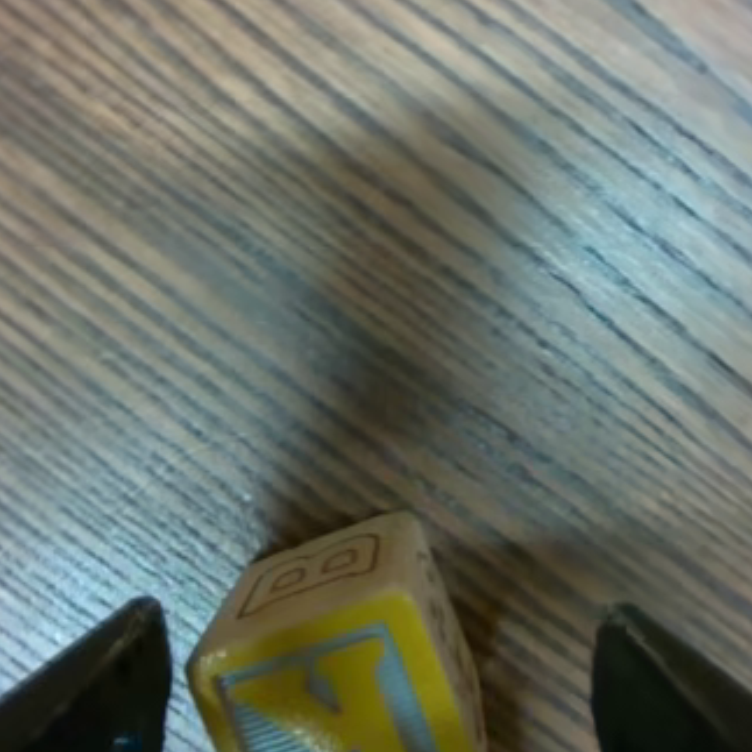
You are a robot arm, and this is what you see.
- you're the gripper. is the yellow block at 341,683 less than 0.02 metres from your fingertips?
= Yes.
